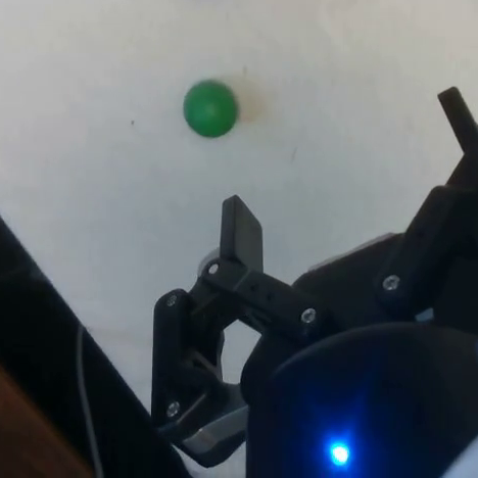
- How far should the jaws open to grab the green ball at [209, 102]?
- about 1.6 inches
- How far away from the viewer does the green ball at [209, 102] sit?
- about 18.6 inches
